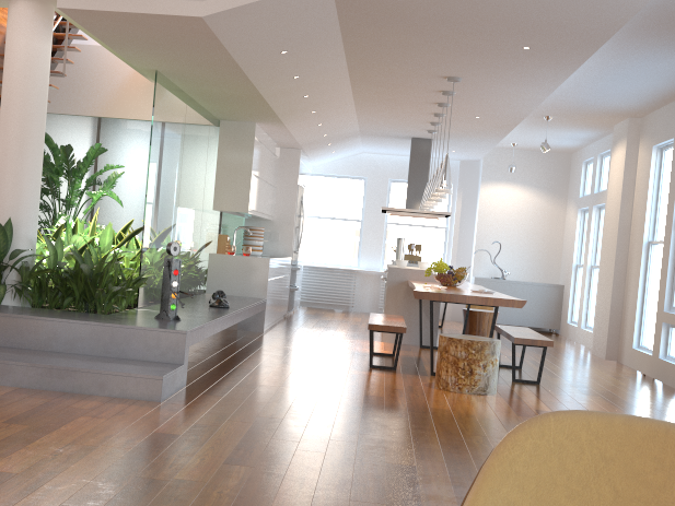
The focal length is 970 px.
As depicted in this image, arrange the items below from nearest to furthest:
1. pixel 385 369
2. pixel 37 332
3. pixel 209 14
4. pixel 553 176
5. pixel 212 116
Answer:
1. pixel 209 14
2. pixel 37 332
3. pixel 385 369
4. pixel 212 116
5. pixel 553 176

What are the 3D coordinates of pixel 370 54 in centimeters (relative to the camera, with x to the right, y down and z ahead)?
(25, -156, 767)

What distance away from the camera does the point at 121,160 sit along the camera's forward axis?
11264 mm

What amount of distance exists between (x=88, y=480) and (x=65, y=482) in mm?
98

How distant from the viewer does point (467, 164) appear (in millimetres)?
15399

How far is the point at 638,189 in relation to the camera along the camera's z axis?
1078 cm

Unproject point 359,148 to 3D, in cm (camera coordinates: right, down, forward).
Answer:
(32, -157, 1462)

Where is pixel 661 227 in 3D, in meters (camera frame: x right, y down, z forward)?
(3.32, -0.25, 10.17)

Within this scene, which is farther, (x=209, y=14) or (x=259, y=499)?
(x=209, y=14)

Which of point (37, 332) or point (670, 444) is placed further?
point (37, 332)

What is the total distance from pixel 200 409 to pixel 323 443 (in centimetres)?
95

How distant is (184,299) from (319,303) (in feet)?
21.6

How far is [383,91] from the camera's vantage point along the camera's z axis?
9386 millimetres

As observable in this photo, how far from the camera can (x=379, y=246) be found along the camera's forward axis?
15556mm

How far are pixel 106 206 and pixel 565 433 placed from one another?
10.1 meters

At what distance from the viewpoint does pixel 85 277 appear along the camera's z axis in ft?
22.2

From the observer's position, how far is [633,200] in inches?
430

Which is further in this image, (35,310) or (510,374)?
(510,374)

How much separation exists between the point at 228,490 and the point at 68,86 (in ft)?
27.6

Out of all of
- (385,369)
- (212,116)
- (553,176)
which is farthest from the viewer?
(553,176)

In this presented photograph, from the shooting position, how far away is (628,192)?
11.0m

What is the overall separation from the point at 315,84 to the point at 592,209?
5.69 meters

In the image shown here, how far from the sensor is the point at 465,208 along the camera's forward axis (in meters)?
15.4
